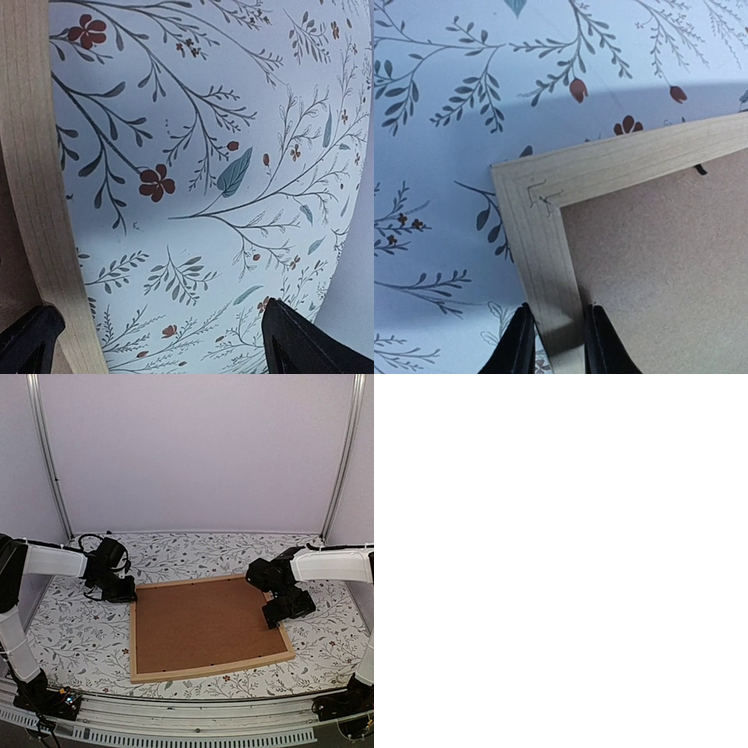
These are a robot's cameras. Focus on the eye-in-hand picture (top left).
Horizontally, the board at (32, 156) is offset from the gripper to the left.
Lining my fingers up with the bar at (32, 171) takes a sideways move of 4 cm left.
